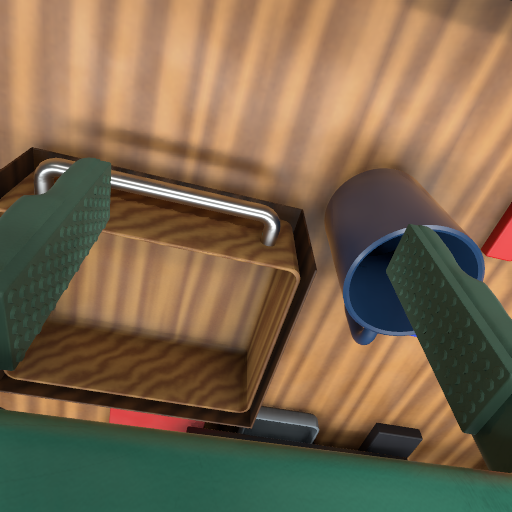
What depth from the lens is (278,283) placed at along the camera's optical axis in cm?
33.8

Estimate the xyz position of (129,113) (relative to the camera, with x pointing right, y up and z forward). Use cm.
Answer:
(-9.3, 10.5, 29.9)

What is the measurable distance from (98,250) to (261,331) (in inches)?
6.30

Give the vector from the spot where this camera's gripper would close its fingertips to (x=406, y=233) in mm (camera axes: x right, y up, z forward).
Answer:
(53, -4, 1)

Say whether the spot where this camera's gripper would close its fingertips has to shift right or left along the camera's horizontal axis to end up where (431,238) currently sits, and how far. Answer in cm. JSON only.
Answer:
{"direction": "right", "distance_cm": 5.8}

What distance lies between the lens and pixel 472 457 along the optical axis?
0.553 metres

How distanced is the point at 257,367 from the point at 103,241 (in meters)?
0.171

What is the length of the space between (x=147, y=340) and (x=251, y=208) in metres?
0.200

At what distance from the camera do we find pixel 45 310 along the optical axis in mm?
97

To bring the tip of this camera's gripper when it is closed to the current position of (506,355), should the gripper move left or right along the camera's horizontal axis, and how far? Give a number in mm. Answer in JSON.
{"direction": "right", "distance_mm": 57}

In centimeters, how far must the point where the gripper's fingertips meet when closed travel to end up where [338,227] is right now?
16.1

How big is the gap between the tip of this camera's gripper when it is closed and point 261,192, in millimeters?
193

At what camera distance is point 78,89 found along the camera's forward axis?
0.290 meters

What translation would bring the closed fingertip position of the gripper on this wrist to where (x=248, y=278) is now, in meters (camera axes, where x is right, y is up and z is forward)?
(-0.008, -0.033, 0.224)

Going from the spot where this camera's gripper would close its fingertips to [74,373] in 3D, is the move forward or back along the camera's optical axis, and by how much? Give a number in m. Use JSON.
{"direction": "forward", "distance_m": 0.207}

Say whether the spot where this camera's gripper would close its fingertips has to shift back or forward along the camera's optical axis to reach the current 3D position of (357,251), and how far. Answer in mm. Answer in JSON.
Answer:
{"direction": "forward", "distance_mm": 108}

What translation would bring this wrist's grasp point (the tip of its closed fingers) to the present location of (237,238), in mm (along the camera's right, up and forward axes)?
(-15, 0, 146)

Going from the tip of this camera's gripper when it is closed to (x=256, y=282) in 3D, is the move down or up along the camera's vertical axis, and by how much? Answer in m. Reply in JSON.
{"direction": "down", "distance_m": 0.037}

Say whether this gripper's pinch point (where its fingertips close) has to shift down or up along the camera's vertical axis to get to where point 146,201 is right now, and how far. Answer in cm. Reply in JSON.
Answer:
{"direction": "up", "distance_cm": 2.8}

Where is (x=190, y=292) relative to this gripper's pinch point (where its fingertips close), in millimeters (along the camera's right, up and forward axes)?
(-63, -46, 232)
